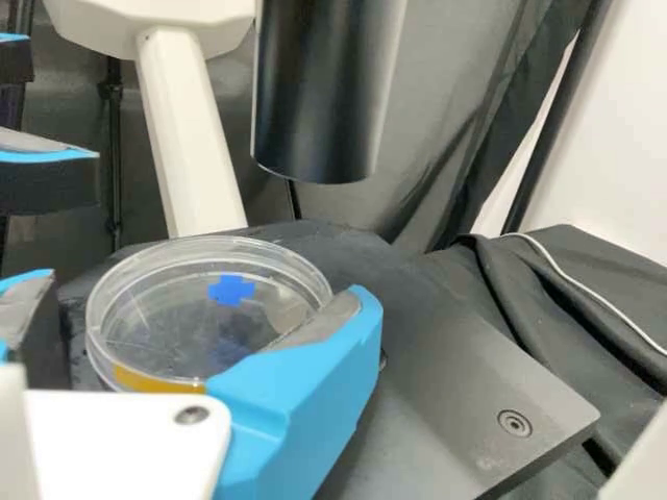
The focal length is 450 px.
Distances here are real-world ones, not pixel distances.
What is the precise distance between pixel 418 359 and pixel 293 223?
5.18 inches

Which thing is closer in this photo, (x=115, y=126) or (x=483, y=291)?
(x=483, y=291)

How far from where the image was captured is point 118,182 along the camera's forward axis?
76.1cm

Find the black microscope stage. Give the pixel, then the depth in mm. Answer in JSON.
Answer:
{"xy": [521, 391], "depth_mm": 189}

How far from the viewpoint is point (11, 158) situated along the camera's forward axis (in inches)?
7.28

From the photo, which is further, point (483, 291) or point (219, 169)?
point (483, 291)

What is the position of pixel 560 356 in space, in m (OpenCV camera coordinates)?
(0.228, 0.110, 0.470)

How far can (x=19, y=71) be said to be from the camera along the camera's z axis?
11.45 inches

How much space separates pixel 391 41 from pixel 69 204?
158mm

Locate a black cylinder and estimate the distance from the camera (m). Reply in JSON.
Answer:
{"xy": [322, 94], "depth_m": 0.138}

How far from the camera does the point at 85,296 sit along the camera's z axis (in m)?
0.204

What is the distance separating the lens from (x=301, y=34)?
13.1 cm

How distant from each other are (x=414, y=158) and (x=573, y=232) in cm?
29.1

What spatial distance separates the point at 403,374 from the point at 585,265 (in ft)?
1.740

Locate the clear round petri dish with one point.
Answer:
(156,272)

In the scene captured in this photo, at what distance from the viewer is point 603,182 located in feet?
2.361

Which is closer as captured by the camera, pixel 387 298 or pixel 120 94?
pixel 387 298

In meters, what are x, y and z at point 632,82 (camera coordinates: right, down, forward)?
(0.430, -0.245, 0.671)

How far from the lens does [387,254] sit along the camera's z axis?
0.886 ft

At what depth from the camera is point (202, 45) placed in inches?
12.56
